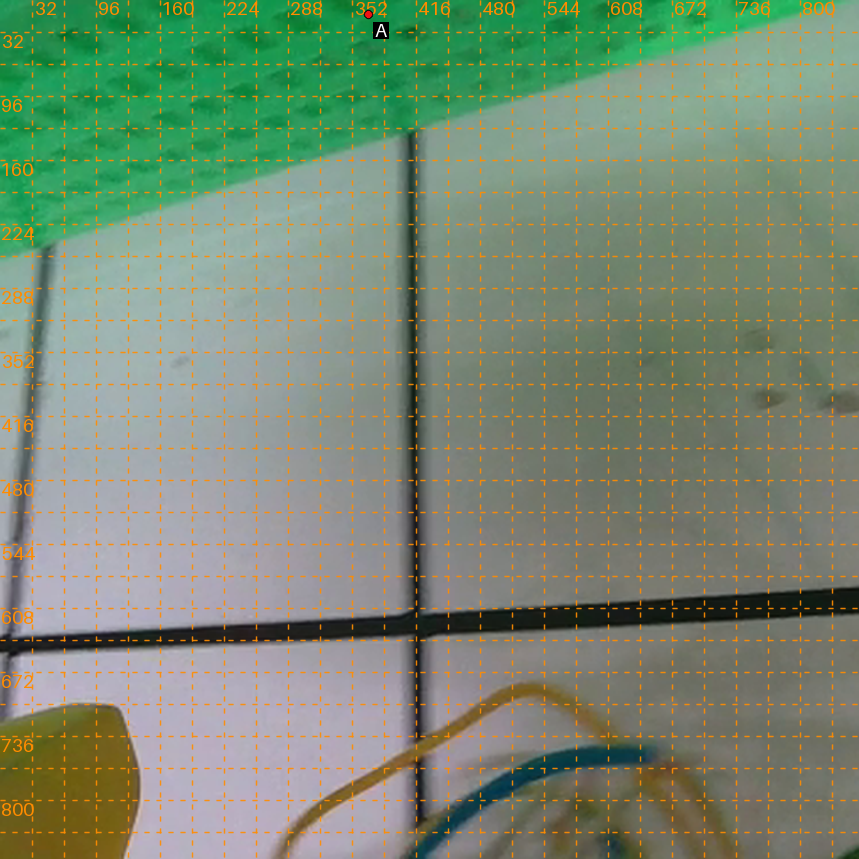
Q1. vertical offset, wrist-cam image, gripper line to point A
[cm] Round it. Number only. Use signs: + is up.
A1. 7

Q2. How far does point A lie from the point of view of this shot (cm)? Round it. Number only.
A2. 13

